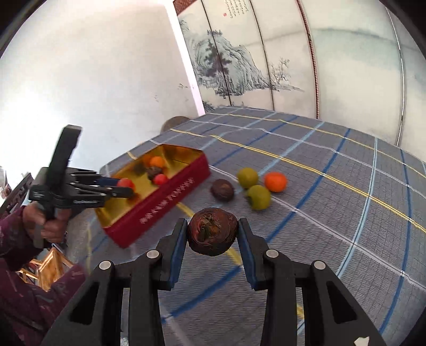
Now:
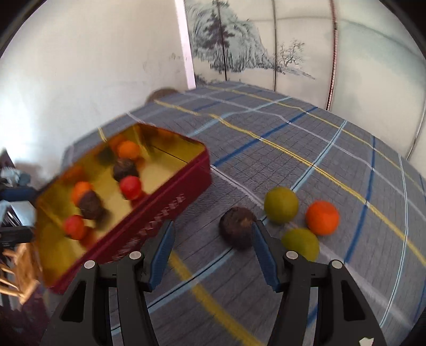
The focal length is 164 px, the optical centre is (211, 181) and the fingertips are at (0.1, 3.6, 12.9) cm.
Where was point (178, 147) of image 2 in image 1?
[190, 157]
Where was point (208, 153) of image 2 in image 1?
[204, 155]
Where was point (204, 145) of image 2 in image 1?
[203, 152]
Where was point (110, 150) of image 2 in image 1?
[143, 163]
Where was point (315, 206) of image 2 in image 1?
[268, 175]
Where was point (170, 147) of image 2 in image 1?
[184, 158]
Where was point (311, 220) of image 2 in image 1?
[266, 183]
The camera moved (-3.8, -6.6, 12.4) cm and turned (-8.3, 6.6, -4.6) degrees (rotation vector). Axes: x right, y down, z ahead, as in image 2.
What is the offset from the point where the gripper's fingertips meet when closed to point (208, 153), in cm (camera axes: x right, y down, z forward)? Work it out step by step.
In image 1: (204, 155)
Lens distortion: small
Without the rotation = (204, 155) rotated by (8.3, -6.6, 4.6) degrees = (188, 128)
Disparity in y = 128 - 153 = -25 px
Pixels from centre = 128 - 181 = -53 px
Depth = (focal length · move down - pixels from centre · move ahead) / disparity = (164 · (-6.6) - (-53) · 12.4) / (-25) = (-1082.4 - (-657.2)) / (-25) = -425.2 / (-25) = 17.0 cm
Right of the camera = (x - centre x) · depth / focal length = (208 - 211) · 17.0 / 164 = -0.3 cm
Down from the camera = (y - centre y) · depth / focal length = (153 - 181) · 17.0 / 164 = -2.9 cm
Offset = (right, down, depth) - fingertips = (-0.3, -2.9, 17.0) - (0.1, 3.6, 12.9) = (-0.4, -6.5, 4.1) cm
Would the fingertips close on that exact spot? no
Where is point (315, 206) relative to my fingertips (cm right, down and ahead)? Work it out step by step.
In image 1: (268, 175)
Lens distortion: too large to triangulate
Estimated depth ≈ 13.9 cm
Right of the camera ≈ 10.4 cm
Down from the camera ≈ 2.6 cm
Offset = (right, down, depth) - fingertips = (10.4, 2.6, 13.9) - (0.1, 3.6, 12.9) = (10.3, -1.0, 1.0) cm
Would the fingertips close on that exact spot? no
